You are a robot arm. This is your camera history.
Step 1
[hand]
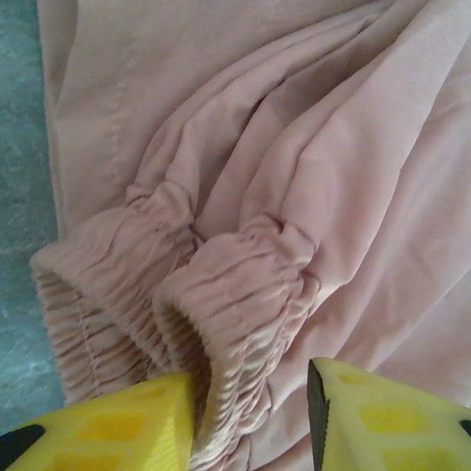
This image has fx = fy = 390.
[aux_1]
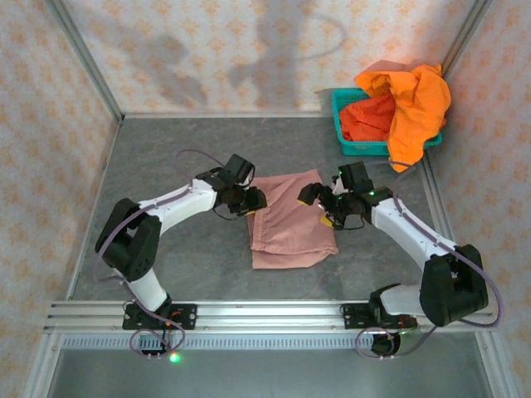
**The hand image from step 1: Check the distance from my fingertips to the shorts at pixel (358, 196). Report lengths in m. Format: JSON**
{"estimate_m": 0.063}

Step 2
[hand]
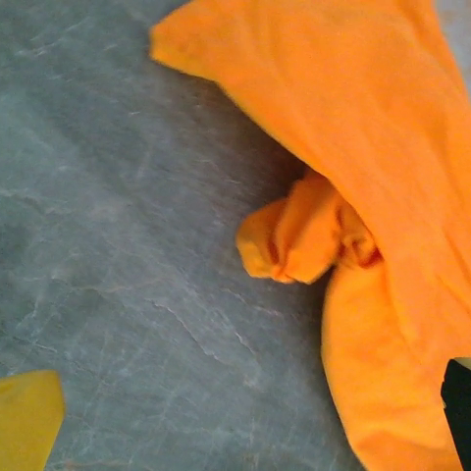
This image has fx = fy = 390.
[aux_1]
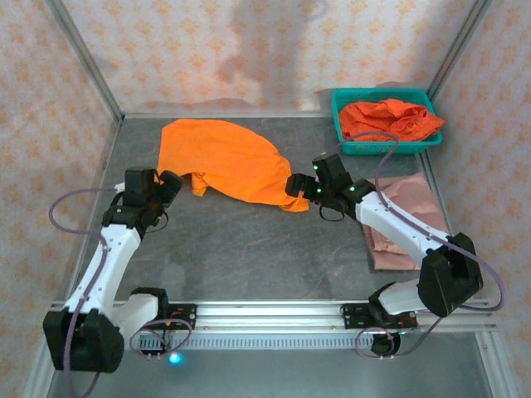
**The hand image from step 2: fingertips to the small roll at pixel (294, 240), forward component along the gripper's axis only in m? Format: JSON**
{"estimate_m": 0.145}

